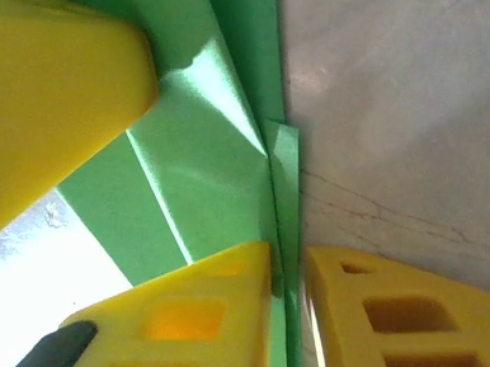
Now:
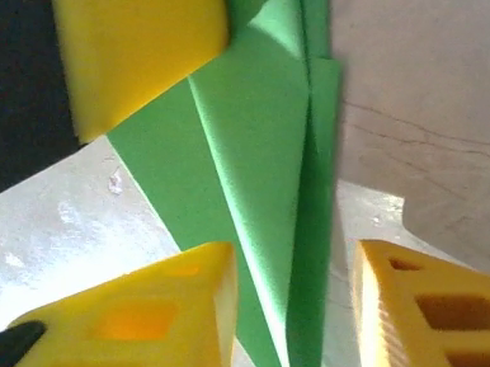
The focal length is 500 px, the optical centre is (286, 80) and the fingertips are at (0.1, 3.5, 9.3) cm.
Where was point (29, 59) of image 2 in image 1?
out of view
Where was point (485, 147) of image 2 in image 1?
[446, 231]
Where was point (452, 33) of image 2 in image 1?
[405, 104]
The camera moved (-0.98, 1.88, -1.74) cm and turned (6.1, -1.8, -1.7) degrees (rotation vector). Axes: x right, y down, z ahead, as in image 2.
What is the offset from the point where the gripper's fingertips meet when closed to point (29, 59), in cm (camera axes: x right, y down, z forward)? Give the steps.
Match in image 1: out of view, so can't triangulate
Depth ≈ 7.4 cm
Right of the camera = (x − centre x) × depth / focal length = (29 − 286) × 7.4 / 500 = -3.8 cm
Down from the camera = (y − centre y) × depth / focal length = (59 − 80) × 7.4 / 500 = -0.3 cm
From the fingertips = (right, down, depth) − fingertips = (-3.8, -0.3, 7.4) − (0.1, 3.5, 9.3) = (-3.9, -3.8, -1.9) cm
Between the fingers? no
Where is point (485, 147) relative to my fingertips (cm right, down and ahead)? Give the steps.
Match in image 1: (446, 231)
Lens distortion: small
Corrected for the turn = (446, 231) rotated by (-6.1, 1.8, 1.7) degrees = (465, 299)
Shift in y = 299 − 147 = 152 px
Pixels from centre = 299 − 80 = 219 px
Depth = (focal length × move down − pixels from centre × move ahead) / shift = (500 × 1.88 − 219 × (-1.74)) / 152 = (940 − (-381.06)) / 152 = 1321.06 / 152 = 8.7 cm
Right of the camera = (x − centre x) × depth / focal length = (485 − 286) × 8.7 / 500 = 3.5 cm
Down from the camera = (y − centre y) × depth / focal length = (147 − 80) × 8.7 / 500 = 1.2 cm
From the fingertips = (right, down, depth) − fingertips = (3.5, 1.2, 8.7) − (0.1, 3.5, 9.3) = (3.4, -2.3, -0.6) cm
Between the fingers? no
